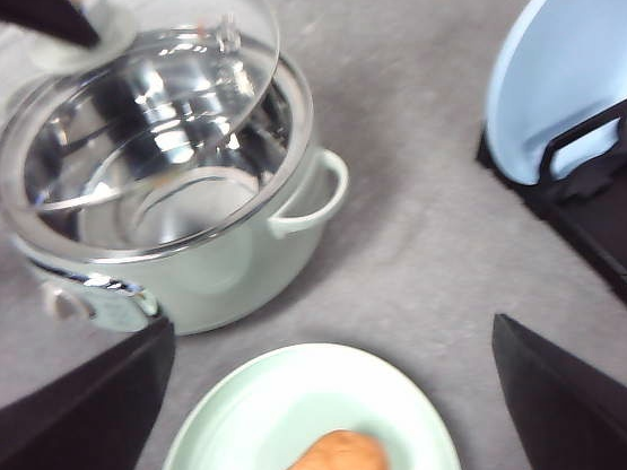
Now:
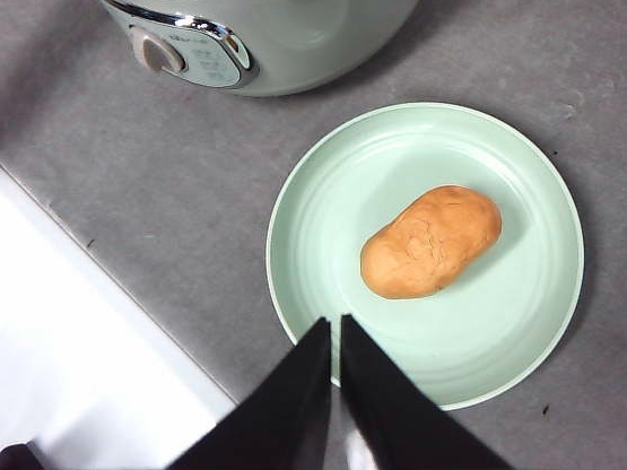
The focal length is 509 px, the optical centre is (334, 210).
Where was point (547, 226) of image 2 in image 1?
[432, 465]
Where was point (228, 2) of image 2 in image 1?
[146, 268]
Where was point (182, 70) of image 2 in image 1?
[90, 317]
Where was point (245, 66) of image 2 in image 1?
[153, 313]
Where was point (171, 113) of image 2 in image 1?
[72, 349]
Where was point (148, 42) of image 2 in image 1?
[60, 296]
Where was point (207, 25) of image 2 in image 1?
[121, 284]
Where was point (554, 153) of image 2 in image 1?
[431, 390]
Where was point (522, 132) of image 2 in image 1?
[404, 369]
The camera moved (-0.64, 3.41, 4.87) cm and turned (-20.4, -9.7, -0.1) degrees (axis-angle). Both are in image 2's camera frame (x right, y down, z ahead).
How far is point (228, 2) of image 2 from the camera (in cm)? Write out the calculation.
In image 1: (146, 268)
Lens distortion: small
With the camera's turn undone = (146, 268) rotated by (20.4, 9.7, 0.1) degrees = (237, 85)
Shift in y = 85 - 2 = 83 px
Pixels from centre = 85 - 210 = -125 px
Depth = (focal length × move down - pixels from centre × move ahead) / shift = (509 × 3.41 - (-125) × 4.87) / 83 = (1735.69 - (-608.75)) / 83 = 2344.44 / 83 = 28.2 cm
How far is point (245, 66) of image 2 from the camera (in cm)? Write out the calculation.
In image 1: (153, 313)
Lens distortion: small
With the camera's turn undone = (153, 313) rotated by (20.4, 9.7, 0.1) degrees = (247, 129)
Shift in y = 129 - 66 = 63 px
Pixels from centre = 129 - 210 = -81 px
Depth = (focal length × move down - pixels from centre × move ahead) / shift = (509 × 3.41 - (-81) × 4.87) / 63 = (1735.69 - (-394.47)) / 63 = 2130.16 / 63 = 33.8 cm
